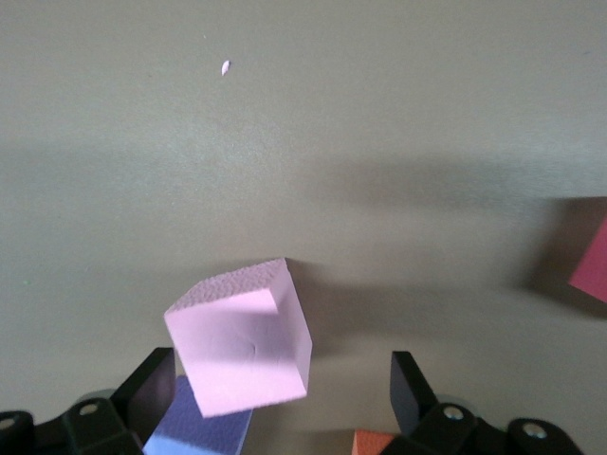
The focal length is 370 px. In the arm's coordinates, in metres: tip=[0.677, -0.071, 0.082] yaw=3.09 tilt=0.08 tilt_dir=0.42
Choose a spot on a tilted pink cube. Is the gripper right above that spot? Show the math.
Tilted pink cube: pixel (243, 336)
Spot straight below the gripper: (289, 348)
Gap right in the picture ≈ -0.023 m
Gap up in the picture ≈ 0.006 m
Picture right, in the arm's axes = (cos(yaw), sin(yaw)) = (cos(3.09), sin(3.09)) = (-0.999, 0.052)
Picture up, in the arm's axes = (-sin(yaw), cos(yaw)) = (-0.052, -0.999)
Move = gap right × picture right + gap up × picture up = -0.023 × (-0.999, 0.052) + 0.006 × (-0.052, -0.999) = (0.023, -0.007) m
Target = tip + move = (0.677, -0.071) + (0.023, -0.007) = (0.700, -0.078) m
Length of the move = √(0.023² + (-0.007)²) = 0.024 m
Lined up (within 0.02 m)? 0.024 ≥ 0.02, so no
